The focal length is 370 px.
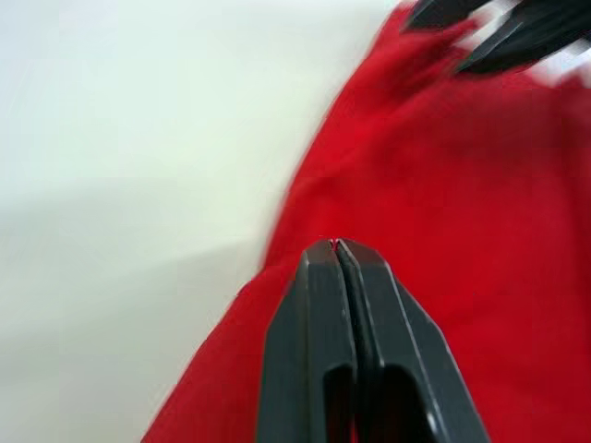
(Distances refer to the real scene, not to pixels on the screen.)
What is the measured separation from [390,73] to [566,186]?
109 mm

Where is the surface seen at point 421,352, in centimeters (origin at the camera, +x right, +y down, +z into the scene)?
(2.0, 2.1, 5.8)

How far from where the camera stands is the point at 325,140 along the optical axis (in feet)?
0.597

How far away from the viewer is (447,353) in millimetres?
59

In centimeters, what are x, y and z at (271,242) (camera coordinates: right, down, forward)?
(-1.0, 0.9, 15.3)

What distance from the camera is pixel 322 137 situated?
7.31 inches

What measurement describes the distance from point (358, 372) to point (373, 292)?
0.014 m

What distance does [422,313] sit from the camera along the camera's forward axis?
6.4cm

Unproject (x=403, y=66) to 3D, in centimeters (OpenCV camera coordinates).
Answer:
(6.2, -8.9, 20.8)

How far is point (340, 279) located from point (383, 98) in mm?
156

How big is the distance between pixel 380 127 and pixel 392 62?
0.181 feet

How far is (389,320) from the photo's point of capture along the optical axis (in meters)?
0.061

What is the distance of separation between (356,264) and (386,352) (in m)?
0.019

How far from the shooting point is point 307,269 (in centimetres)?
7.0

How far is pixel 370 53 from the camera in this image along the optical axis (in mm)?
236

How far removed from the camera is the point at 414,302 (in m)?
0.066

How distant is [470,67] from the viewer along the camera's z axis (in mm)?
176
